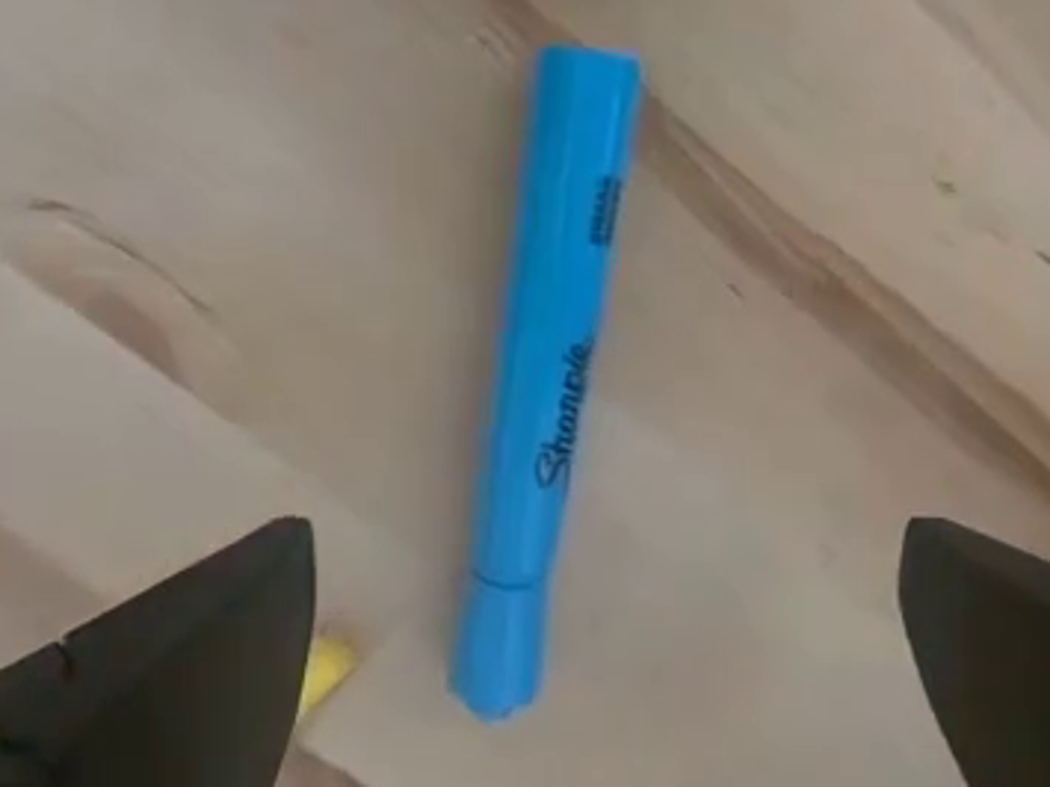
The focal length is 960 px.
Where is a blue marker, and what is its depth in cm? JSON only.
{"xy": [587, 90], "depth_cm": 15.4}
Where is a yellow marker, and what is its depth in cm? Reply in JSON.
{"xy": [332, 655], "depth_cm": 18.6}
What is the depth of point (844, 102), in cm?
17.6
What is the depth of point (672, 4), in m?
0.170
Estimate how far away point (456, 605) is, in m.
0.190
